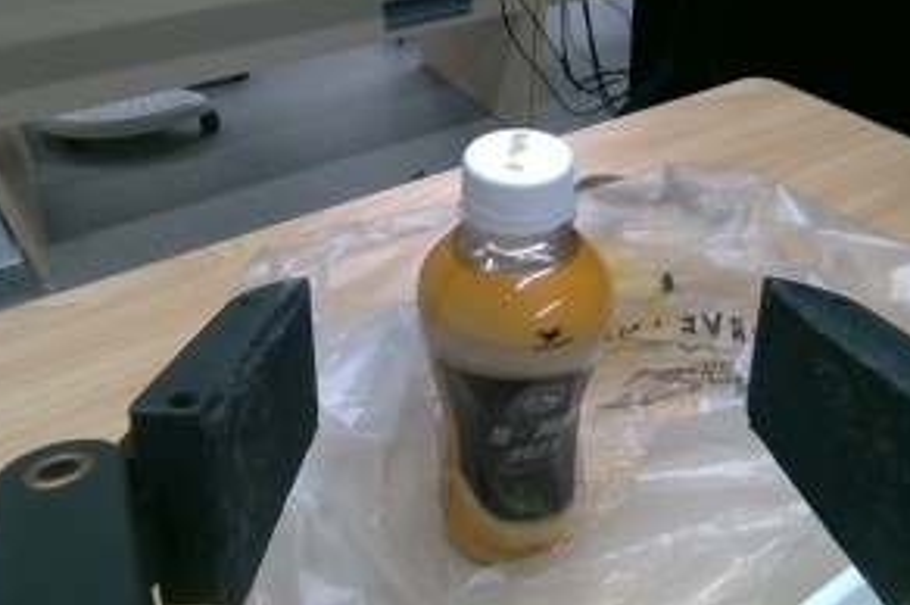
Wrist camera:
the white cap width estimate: 2.8 cm.
